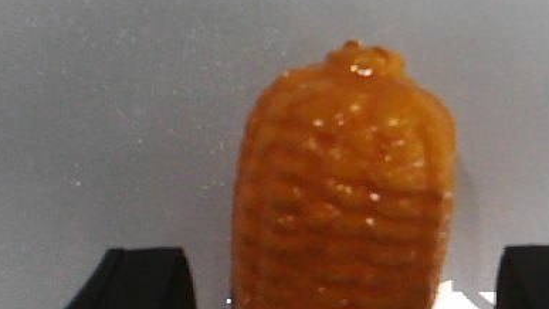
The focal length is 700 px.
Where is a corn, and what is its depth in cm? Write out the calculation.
Position in the image: (342, 196)
Opposite edges: (232, 251), (442, 264)
Apparent span = √((442 − 232)² + (264 − 251)²) = 210 px
True span ≈ 3.8 cm
Depth = focal length × true span ÷ apparent span = 700 × 3.8 ÷ 210 = 12.7 cm
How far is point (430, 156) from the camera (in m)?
0.120
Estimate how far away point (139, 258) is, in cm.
10.8
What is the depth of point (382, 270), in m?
0.119
